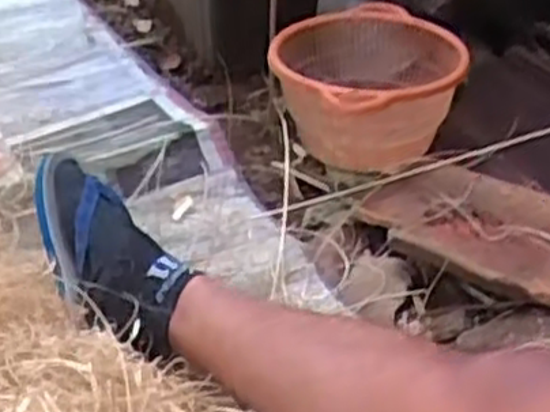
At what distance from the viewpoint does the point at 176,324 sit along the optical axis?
2.895ft

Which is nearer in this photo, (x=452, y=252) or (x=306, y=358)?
(x=306, y=358)

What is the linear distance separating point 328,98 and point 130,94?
360 millimetres

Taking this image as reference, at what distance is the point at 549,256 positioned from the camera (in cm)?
97.8

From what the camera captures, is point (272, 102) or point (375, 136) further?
point (272, 102)

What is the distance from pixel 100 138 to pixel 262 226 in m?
0.271

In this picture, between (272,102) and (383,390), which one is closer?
(383,390)

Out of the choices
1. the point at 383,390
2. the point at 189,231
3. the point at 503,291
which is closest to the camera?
the point at 383,390

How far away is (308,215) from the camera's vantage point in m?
1.106

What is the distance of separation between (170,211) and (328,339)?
40.5cm

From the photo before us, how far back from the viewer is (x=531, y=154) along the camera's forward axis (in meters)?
1.113

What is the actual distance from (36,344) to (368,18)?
0.687 metres

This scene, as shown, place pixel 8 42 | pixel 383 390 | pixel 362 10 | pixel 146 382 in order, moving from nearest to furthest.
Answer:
pixel 383 390 → pixel 146 382 → pixel 362 10 → pixel 8 42

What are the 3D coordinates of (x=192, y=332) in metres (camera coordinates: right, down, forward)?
(-0.075, 0.116, 0.866)

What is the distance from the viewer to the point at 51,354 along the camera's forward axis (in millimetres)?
792

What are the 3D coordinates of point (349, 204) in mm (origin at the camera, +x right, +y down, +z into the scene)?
(89, -2, 1120)

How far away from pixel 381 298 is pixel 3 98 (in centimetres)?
62.7

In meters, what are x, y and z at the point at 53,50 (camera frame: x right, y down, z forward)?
(-0.325, -0.229, 1.417)

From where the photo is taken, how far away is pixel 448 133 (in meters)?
1.180

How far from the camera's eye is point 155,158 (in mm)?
1159

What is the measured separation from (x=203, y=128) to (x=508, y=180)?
38.4 cm

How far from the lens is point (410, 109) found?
3.655ft

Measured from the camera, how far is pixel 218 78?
4.468 feet
